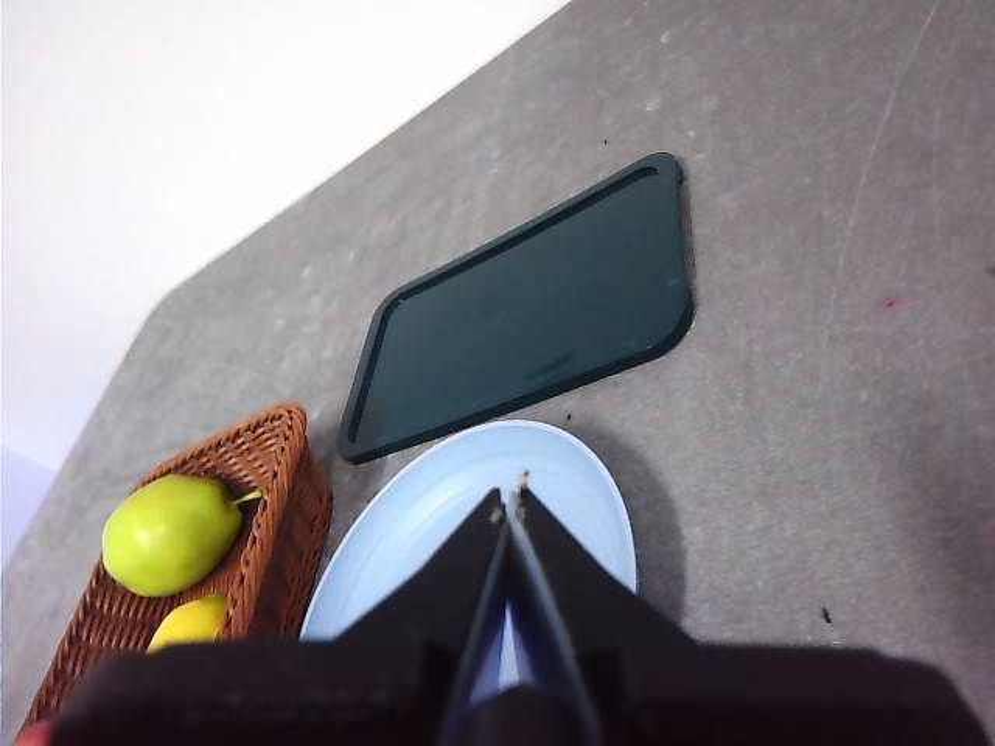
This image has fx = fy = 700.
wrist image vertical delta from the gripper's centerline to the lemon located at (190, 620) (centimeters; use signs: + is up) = -21.0
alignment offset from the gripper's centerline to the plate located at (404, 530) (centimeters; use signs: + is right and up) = -5.9, -15.5
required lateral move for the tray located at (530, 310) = right
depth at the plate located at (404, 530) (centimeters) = 39.4
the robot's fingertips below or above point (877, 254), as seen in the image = below
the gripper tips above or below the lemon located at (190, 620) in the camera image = above
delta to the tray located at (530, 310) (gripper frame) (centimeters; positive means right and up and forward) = 1.3, -5.1, 32.0
